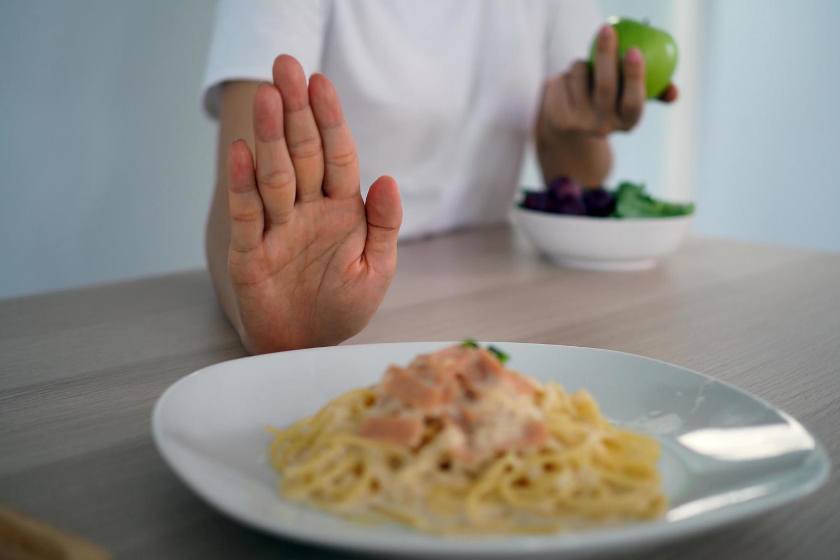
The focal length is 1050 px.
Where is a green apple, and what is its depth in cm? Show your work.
Position in the image: (650, 48)
Edge pixels: (610, 18), (671, 75)
Apparent span = √((671 − 610)² + (75 − 18)²) = 83 px
Physical span ≈ 7.6 cm
Distance = focal length × physical span / apparent span = 1050 × 7.6 / 83 = 96.1 cm
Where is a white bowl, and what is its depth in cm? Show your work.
Position in the image: (603, 239)
Edge pixels: (526, 234), (679, 243)
Apparent span = √((679 − 526)² + (243 − 234)²) = 153 px
Physical span ≈ 12.8 cm
Distance = focal length × physical span / apparent span = 1050 × 12.8 / 153 = 87.8 cm
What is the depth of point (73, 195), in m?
1.18
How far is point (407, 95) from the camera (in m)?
1.04
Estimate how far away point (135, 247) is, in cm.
126.1
